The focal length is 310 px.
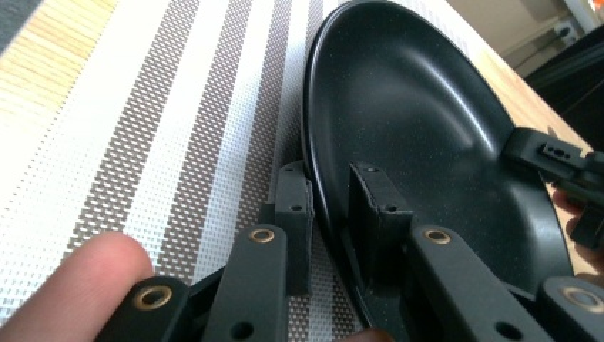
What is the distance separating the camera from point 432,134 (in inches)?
7.93

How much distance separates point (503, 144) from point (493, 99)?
0.109ft

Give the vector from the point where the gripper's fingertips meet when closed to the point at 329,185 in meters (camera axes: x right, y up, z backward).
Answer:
(0.001, 0.002, -0.002)

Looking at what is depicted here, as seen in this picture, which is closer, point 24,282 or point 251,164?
point 24,282

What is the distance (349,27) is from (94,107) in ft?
0.42

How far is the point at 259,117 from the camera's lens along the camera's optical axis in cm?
13.3

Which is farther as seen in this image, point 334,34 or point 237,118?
point 334,34

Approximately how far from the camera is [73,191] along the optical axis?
0.278ft

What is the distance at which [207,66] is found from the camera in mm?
126

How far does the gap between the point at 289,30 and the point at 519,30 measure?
1.97 meters

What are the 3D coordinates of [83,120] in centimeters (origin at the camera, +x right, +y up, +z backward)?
(-6.6, 1.5, -9.2)

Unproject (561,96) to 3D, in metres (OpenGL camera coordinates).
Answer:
(1.153, 0.334, -1.361)

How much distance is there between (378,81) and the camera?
0.606ft

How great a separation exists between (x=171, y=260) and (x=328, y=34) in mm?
113

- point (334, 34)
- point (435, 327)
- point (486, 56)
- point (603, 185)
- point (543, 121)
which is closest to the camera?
point (435, 327)

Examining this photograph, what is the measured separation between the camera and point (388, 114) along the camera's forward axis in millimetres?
183

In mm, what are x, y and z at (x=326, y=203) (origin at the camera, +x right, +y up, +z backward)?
(7, -9, -91)

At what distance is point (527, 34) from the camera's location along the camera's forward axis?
5.343 feet

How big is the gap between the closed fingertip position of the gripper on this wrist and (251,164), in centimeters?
3.2

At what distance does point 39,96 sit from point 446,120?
218 mm

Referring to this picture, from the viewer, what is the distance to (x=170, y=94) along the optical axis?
11.1 cm

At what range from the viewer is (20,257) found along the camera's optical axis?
0.07 m

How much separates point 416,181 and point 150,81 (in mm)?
141

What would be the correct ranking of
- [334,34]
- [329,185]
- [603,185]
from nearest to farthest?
[329,185] → [334,34] → [603,185]

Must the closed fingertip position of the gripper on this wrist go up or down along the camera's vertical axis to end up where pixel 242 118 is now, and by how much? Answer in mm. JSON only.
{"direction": "up", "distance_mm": 29}

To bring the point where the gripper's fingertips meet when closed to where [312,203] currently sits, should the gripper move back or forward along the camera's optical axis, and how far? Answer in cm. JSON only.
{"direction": "back", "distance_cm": 2.6}
